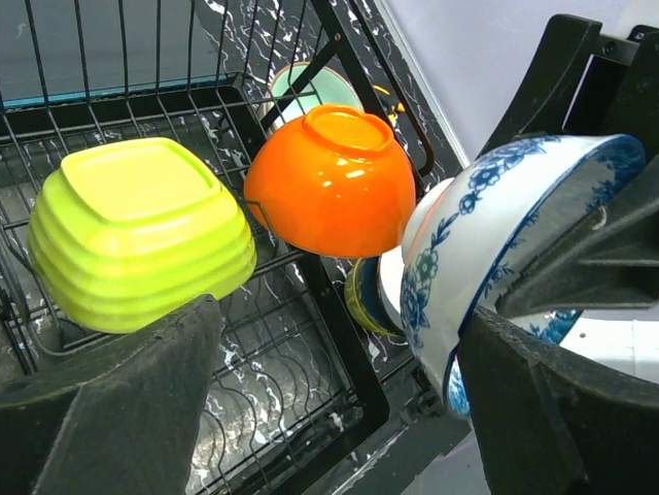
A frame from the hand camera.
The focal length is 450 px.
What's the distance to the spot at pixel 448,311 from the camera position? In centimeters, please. Roughly 14.0 cm.
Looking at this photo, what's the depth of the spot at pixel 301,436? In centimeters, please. Somewhere near 48.3 cm.
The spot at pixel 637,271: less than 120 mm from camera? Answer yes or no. No
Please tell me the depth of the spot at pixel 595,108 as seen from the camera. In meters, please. 0.209 m, roughly.
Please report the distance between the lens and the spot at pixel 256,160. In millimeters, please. That's 279 mm.
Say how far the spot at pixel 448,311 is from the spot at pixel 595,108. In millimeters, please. The distance is about 143 mm.
